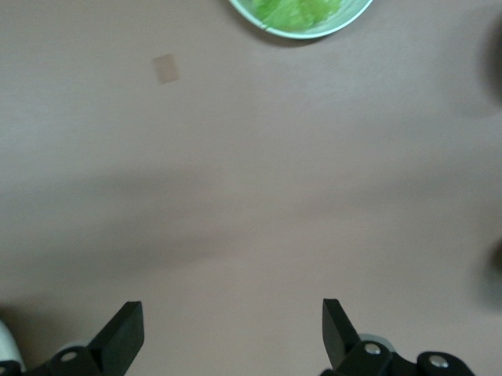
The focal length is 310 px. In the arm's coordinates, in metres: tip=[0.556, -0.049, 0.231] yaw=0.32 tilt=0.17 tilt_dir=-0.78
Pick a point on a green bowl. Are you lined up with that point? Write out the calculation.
Green bowl: at (346, 15)
Going straight down, the gripper lands at: (230, 196)
Offset right in the image ≈ 0.136 m
Offset up in the image ≈ 0.208 m
Image right, in the arm's axes = (cos(yaw), sin(yaw)) = (cos(0.32), sin(0.32)) = (0.949, 0.315)
Image up, in the arm's axes = (-sin(yaw), cos(yaw)) = (-0.315, 0.949)
Move = offset right * image right + offset up * image up = 0.136 * (0.949, 0.315) + 0.208 * (-0.315, 0.949) = (0.064, 0.240) m
Goal = tip + move = (0.556, -0.049) + (0.064, 0.240) = (0.620, 0.191) m
Length of the move = sqrt(0.064^2 + 0.240^2) = 0.248 m
Lined up (within 0.02 m)? 0.248 >= 0.02, so no
